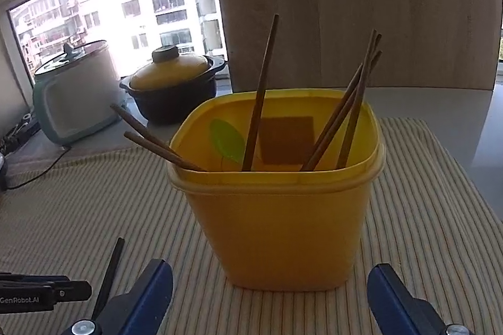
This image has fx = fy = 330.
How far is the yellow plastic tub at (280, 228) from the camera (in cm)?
20.6
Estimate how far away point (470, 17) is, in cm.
48.0
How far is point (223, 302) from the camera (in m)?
0.275
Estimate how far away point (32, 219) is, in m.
0.386
